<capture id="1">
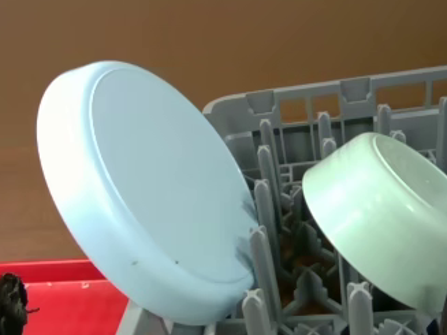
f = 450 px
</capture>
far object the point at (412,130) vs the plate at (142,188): The point at (412,130).
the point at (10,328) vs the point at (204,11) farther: The point at (204,11).
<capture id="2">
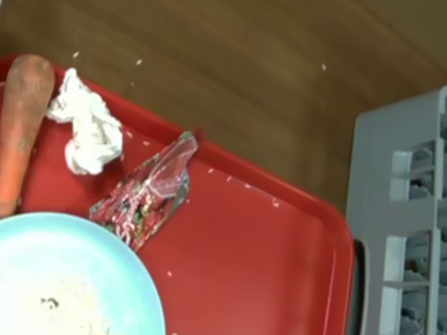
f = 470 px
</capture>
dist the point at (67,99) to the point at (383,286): 34.0 cm.
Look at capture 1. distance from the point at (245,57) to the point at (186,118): 29.4 cm.
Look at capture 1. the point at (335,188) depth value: 26.1 cm.
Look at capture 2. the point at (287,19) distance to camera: 57.0 cm.
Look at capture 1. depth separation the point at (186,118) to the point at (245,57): 26.6 cm.
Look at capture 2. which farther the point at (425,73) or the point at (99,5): The point at (425,73).
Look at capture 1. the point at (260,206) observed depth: 32.2 cm.
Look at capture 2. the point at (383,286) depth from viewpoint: 47.1 cm.
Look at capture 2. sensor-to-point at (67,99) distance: 36.2 cm.
